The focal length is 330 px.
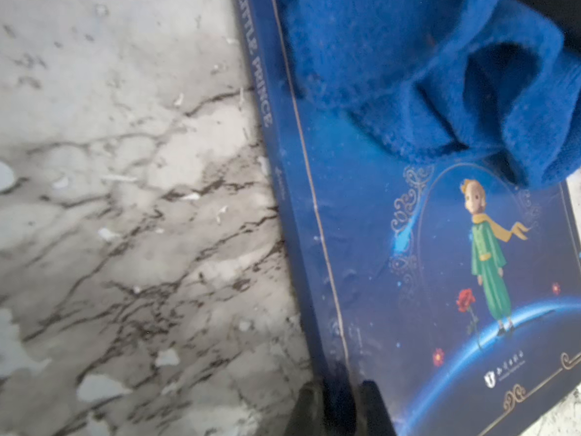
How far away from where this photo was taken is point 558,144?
9.5 cm

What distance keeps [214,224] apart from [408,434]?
0.090 metres

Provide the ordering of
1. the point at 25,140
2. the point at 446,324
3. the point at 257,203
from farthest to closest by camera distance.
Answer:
the point at 446,324 > the point at 257,203 > the point at 25,140

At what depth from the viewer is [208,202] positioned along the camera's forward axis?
0.301ft

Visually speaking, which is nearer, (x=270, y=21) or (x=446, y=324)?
(x=270, y=21)

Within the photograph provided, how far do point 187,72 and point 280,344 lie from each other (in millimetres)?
75

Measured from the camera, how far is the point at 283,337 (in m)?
0.098

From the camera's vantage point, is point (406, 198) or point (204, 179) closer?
point (204, 179)

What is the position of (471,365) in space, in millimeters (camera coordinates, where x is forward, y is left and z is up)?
(124, -71, -54)

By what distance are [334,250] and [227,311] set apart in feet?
0.113

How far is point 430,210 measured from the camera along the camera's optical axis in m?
0.120

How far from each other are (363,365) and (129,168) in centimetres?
8.3

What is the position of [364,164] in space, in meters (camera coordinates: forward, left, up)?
(0.108, -0.025, 0.017)

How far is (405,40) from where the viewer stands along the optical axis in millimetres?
80

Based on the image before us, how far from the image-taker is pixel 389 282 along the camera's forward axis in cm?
10.9

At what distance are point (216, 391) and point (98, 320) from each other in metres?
0.032

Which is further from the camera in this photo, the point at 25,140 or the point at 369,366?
the point at 369,366

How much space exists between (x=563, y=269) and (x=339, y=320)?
146 millimetres

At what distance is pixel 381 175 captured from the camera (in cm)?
11.1

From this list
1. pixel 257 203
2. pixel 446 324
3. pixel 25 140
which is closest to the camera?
pixel 25 140

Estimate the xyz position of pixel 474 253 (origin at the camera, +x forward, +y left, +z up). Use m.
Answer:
(0.130, -0.077, -0.014)

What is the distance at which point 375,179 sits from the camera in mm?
110

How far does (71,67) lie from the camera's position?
81mm
